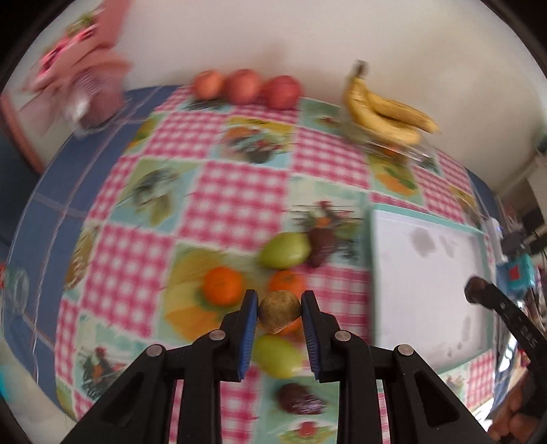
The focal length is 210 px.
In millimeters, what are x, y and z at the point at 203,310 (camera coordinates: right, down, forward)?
(-78, 74, 203)

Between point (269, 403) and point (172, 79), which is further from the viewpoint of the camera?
point (172, 79)

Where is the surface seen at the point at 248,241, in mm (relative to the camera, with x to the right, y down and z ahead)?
(-33, 2, 240)

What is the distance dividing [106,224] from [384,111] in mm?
480

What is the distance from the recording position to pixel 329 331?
0.079 m

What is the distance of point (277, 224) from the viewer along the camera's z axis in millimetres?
253

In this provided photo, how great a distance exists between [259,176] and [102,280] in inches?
9.98

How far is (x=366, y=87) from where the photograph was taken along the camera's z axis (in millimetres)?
269

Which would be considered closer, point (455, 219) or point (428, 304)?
point (428, 304)

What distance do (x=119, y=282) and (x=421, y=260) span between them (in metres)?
0.407

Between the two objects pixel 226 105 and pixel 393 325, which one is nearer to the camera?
pixel 393 325

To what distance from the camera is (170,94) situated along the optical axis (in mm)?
352

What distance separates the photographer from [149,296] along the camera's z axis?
7.79 inches

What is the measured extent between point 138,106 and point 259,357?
537mm

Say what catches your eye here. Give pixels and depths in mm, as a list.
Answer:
- tablecloth (232,202): 257 mm

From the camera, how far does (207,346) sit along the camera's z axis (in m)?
0.067

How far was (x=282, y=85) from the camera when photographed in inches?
11.96

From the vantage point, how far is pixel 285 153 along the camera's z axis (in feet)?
0.975
